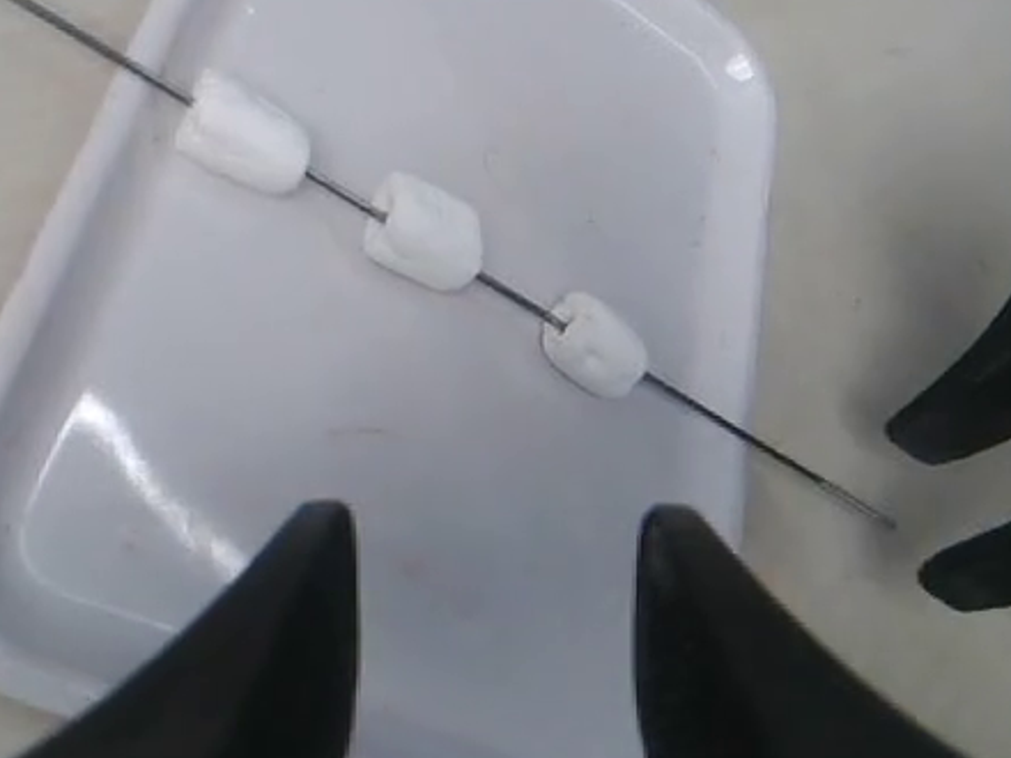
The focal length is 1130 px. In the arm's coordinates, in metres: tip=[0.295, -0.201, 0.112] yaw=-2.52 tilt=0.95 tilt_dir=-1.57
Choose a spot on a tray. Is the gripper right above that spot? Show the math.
Tray: at (446, 10)
Spot straight below the gripper: (86, 637)
Error right in the image ≈ 0.081 m
Error up in the image ≈ 0.170 m
Image right, in the arm's axes = (cos(yaw), sin(yaw)) = (cos(-2.52), sin(-2.52)) = (-0.813, -0.582)
Image up, in the arm's axes = (-sin(yaw), cos(yaw)) = (0.582, -0.813)
Move = error right * image right + error up * image up = 0.081 * (-0.813, -0.582) + 0.170 * (0.582, -0.813) = (0.033, -0.185) m
New position = tip + move = (0.295, -0.201) + (0.033, -0.185) = (0.328, -0.386) m
Distance to move = sqrt(0.033^2 + (-0.185)^2) = 0.188 m
Lined up (within 0.02 m)? 0.188 >= 0.02, so no
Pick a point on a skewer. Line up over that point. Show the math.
Skewer: at (53, 14)
Spot straight below the gripper: (86, 637)
Error right in the image ≈ -0.021 m
Error up in the image ≈ 0.126 m
Image right, in the arm's axes = (cos(yaw), sin(yaw)) = (cos(-2.52), sin(-2.52)) = (-0.813, -0.582)
Image up, in the arm's axes = (-sin(yaw), cos(yaw)) = (0.582, -0.813)
Move = error right * image right + error up * image up = -0.021 * (-0.813, -0.582) + 0.126 * (0.582, -0.813) = (0.090, -0.090) m
New position = tip + move = (0.295, -0.201) + (0.090, -0.090) = (0.385, -0.291) m
Distance to move = sqrt(0.090^2 + (-0.090)^2) = 0.127 m
Lined up to begin with (within 0.02 m)? 0.127 >= 0.02, so no
